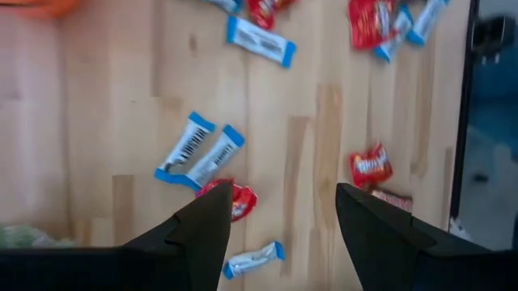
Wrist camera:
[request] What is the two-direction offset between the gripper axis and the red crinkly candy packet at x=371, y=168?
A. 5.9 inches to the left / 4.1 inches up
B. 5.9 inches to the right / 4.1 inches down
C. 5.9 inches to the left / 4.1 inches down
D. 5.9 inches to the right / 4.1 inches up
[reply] B. 5.9 inches to the right / 4.1 inches down
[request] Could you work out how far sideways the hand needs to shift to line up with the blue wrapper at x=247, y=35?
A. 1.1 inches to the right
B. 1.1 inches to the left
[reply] B. 1.1 inches to the left
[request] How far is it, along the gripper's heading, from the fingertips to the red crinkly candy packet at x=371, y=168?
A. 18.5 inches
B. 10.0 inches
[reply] B. 10.0 inches
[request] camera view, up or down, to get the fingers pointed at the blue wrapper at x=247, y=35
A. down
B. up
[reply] B. up
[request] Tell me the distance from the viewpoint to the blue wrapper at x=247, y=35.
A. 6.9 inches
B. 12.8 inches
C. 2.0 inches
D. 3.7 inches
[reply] B. 12.8 inches
